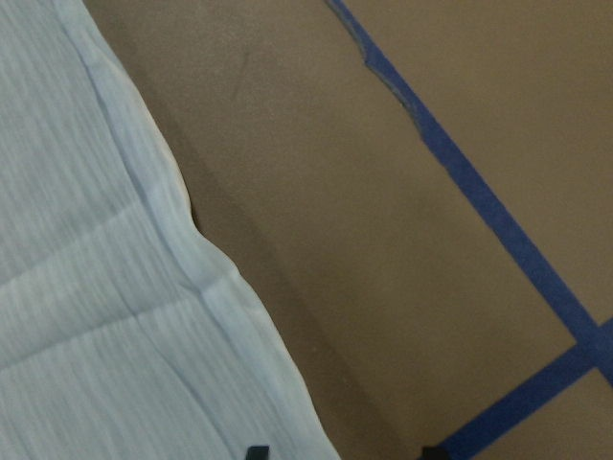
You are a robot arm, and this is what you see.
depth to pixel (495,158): 177 millimeters
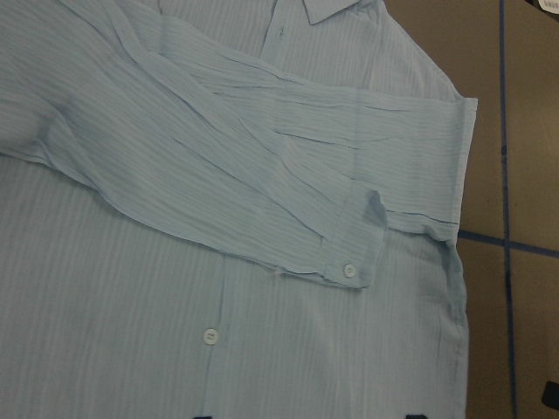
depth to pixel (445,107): 511 millimeters
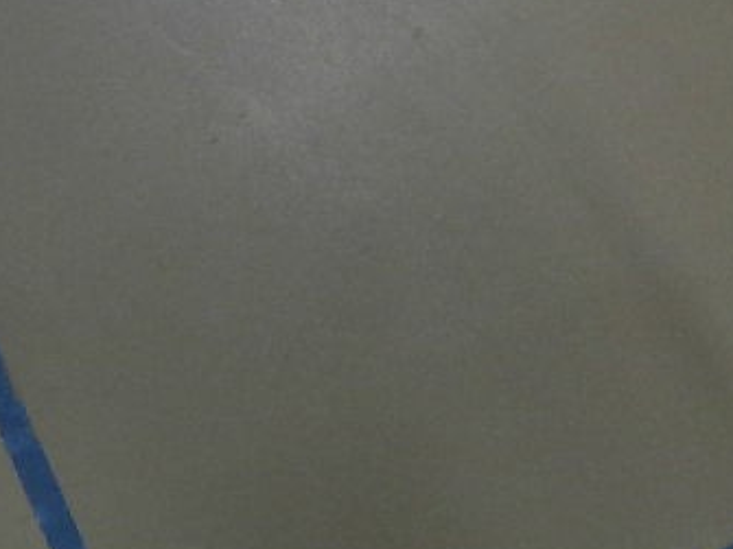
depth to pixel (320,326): 286 millimeters
